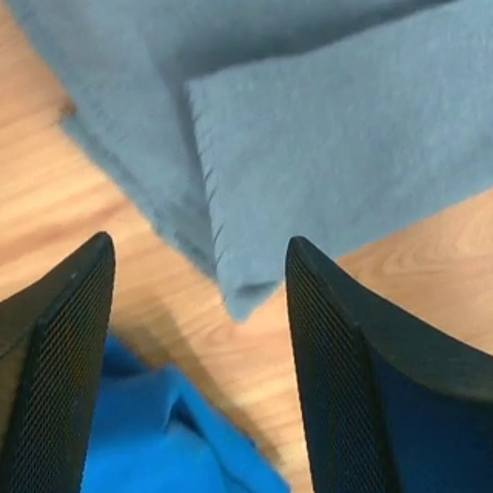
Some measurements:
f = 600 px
> How far does the camera sit from the blue garment seen at (170,473)? Give it in centimetres. Answer in a sentence.
Relative to the camera, the blue garment seen at (170,473) sits at a depth of 25.5cm.
> what's the side-to-side gap from the fingers to the blue garment seen at (170,473)
Give it in centimetres. Answer in a sentence.
The horizontal offset in the image from the tool tip to the blue garment seen at (170,473) is 1.3cm to the left.
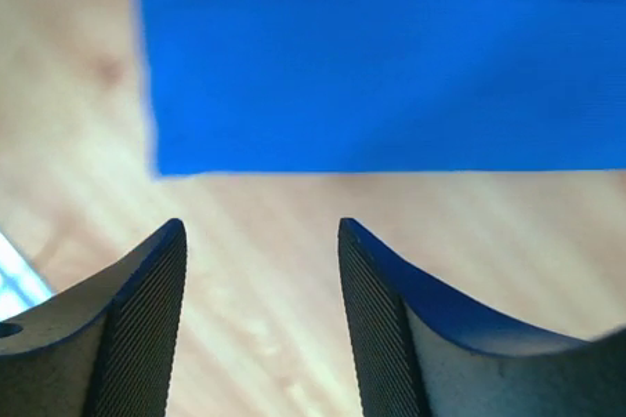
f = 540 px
> How far does the camera sit from the blue cloth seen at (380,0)? Give it in centimetres. Answer in a sentence.
Relative to the camera, the blue cloth sits at a depth of 22.4cm.
> what's the side-to-side gap from the fingers to the blue cloth
Give it in centimetres. Answer in a sentence.
The horizontal offset in the image from the tool tip to the blue cloth is 4.9cm to the right.
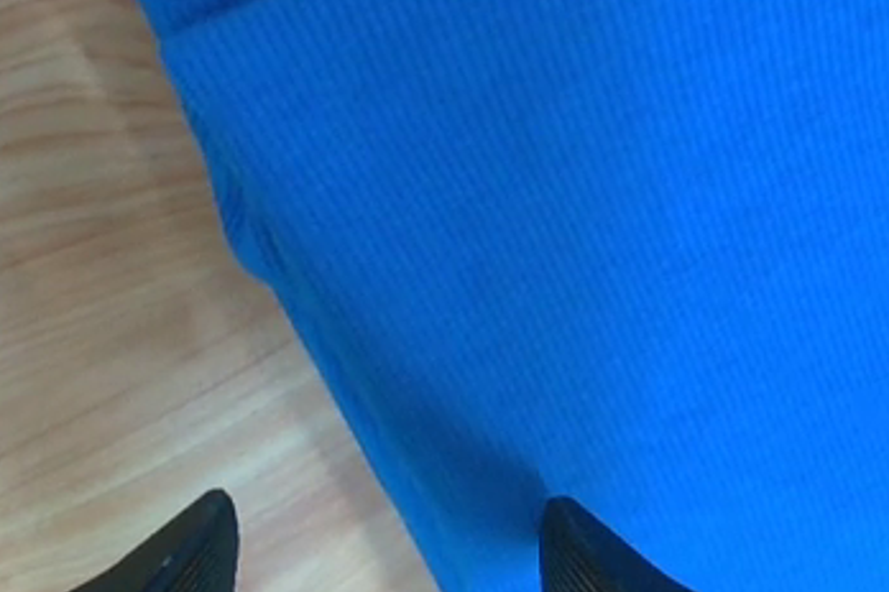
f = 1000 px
> How far does the camera sit from the blue cloth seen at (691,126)? Give it in centimetres. Answer in a sentence.
Relative to the camera, the blue cloth sits at a depth of 13.7cm.
> what's the side-to-side gap from the fingers to the blue cloth
Give it in centimetres. Answer in a sentence.
The horizontal offset in the image from the tool tip to the blue cloth is 4.2cm to the right.
